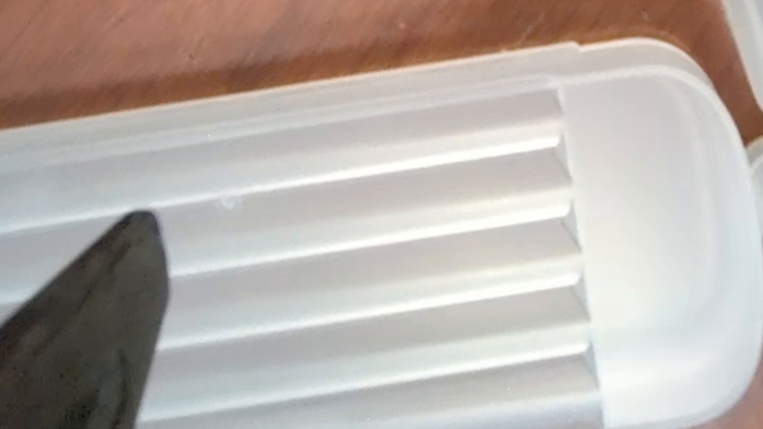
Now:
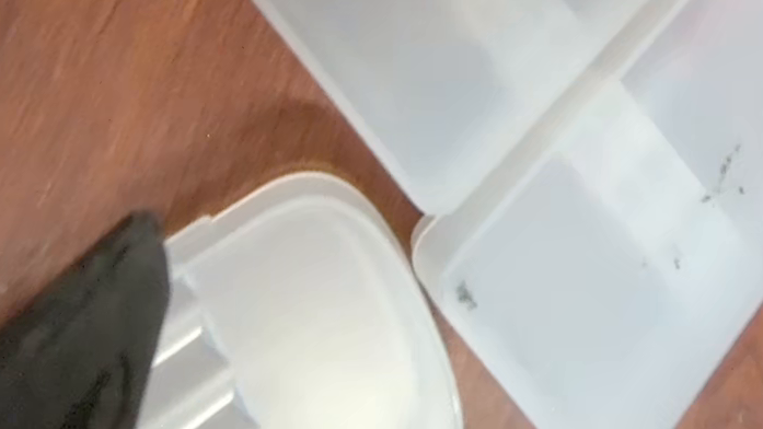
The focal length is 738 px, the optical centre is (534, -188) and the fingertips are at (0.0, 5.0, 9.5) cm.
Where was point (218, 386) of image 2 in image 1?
[558, 197]
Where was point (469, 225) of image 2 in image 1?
out of view
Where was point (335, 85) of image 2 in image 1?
out of view
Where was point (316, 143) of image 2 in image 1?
[683, 21]
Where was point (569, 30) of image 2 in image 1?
out of view
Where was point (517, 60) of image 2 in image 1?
out of view
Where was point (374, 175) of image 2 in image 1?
[731, 76]
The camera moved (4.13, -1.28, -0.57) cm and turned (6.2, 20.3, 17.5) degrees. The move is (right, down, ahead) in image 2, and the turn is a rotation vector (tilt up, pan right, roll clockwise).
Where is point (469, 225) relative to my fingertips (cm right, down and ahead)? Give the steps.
In image 1: out of view, so can't triangulate
Depth by eye ≈ 16.4 cm
Right of the camera ≈ -1.5 cm
Down from the camera ≈ 8.6 cm
From the fingertips = (right, down, depth) - fingertips = (-1.5, 8.6, 16.4) - (0.0, 5.0, 9.5) = (-1.5, 3.6, 6.9) cm
Would the fingertips close on that exact spot? no
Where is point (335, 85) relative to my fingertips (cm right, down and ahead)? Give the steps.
In image 1: out of view, so can't triangulate
Depth by eye ≈ 15.3 cm
Right of the camera ≈ -4.1 cm
Down from the camera ≈ 5.3 cm
From the fingertips = (right, down, depth) - fingertips = (-4.1, 5.3, 15.3) - (0.0, 5.0, 9.5) = (-4.1, 0.3, 5.8) cm
Would the fingertips close on that exact spot? no
